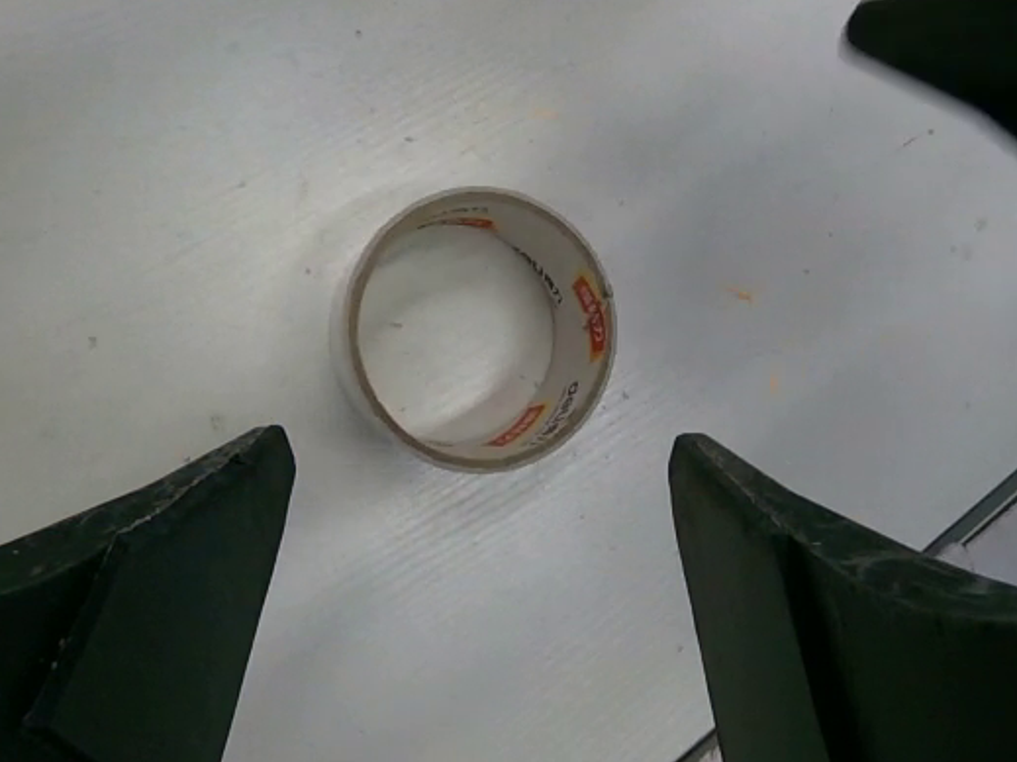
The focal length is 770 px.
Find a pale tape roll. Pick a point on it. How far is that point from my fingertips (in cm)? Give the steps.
Where the fingertips would meet: at (476, 448), depth ≈ 14.9 cm
Pale tape roll: at (539, 236), depth ≈ 24.7 cm
Forward = object depth - fingertip depth = 24.7 - 14.9 = 9.8 cm
Right of the fingertips ≈ 1.7 cm
Down from the fingertips ≈ -5.7 cm
Total distance = √(forward² + right² + down²) = √(9.8² + 1.7² + (-5.7)²) = 11.5 cm
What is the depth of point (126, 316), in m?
0.24
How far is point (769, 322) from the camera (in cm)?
30.8
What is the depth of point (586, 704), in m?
0.29
